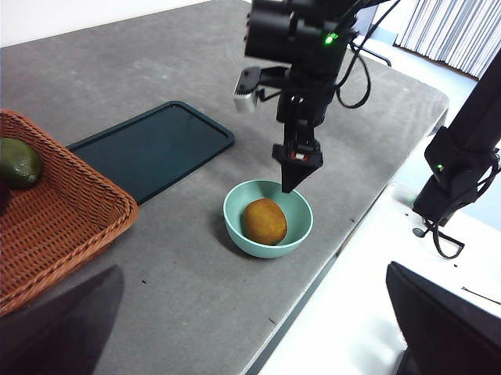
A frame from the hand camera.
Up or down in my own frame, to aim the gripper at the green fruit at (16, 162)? down
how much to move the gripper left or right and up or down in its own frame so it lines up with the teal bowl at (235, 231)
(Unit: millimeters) 27 mm to the left, 134 mm down
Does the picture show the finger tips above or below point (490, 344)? above
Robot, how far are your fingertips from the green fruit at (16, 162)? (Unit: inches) 17.6 in
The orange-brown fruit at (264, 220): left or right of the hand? right
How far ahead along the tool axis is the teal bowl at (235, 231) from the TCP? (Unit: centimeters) 28.8 cm
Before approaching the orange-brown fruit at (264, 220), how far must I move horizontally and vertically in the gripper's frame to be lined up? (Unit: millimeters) 10 mm to the right, 133 mm down
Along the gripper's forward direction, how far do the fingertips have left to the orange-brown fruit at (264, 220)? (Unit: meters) 0.318 m
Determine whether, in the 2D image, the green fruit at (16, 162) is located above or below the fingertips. above
